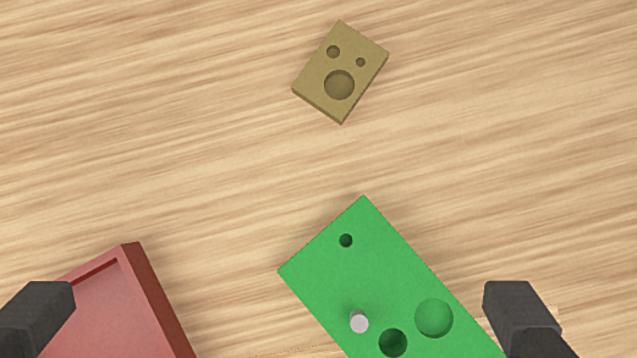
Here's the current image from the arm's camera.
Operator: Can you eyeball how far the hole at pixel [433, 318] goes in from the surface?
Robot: 1.1 cm
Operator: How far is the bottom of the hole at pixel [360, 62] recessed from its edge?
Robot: 0.7 cm
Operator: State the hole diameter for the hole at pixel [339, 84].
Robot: 2.8 cm
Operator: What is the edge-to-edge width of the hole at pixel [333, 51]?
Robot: 1.2 cm
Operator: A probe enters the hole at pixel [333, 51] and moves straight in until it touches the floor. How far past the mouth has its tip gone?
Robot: 0.9 cm
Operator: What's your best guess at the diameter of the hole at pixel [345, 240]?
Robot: 1.2 cm
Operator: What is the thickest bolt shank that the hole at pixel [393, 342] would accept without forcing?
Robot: 2.4 cm
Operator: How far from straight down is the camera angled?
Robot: 4°
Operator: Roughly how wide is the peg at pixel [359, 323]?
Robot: 1.4 cm
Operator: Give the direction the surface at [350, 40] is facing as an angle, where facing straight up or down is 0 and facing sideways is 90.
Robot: 0°
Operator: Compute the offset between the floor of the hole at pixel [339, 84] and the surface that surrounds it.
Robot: 1.6 cm
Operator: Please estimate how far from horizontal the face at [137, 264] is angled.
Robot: 89°
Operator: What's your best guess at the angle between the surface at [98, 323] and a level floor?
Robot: 0°
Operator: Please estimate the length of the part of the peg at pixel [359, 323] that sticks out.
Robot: 2.3 cm
